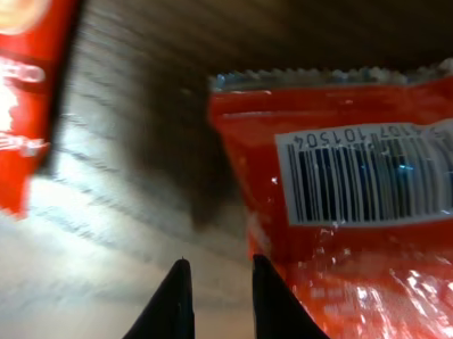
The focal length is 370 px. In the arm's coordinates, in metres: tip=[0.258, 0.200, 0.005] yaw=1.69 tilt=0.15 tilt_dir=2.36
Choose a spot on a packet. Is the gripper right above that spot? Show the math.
Packet: at (406, 171)
Where the gripper would land: (205, 249)
Gap right in the picture ≈ 0.049 m
Gap up in the picture ≈ 0.030 m
Picture right, in the arm's axes = (cos(yaw), sin(yaw)) = (cos(1.69), sin(1.69)) = (-0.119, 0.993)
Picture up, in the arm's axes = (-sin(yaw), cos(yaw)) = (-0.993, -0.119)
Move = gap right · picture right + gap up · picture up = 0.049 · (-0.119, 0.993) + 0.030 · (-0.993, -0.119) = (-0.036, 0.045) m
Target = tip + move = (0.258, 0.200) + (-0.036, 0.045) = (0.222, 0.245) m
Length of the move = √((-0.036)² + 0.045²) = 0.058 m
Lined up (within 0.02 m)? 0.058 ≥ 0.02, so no
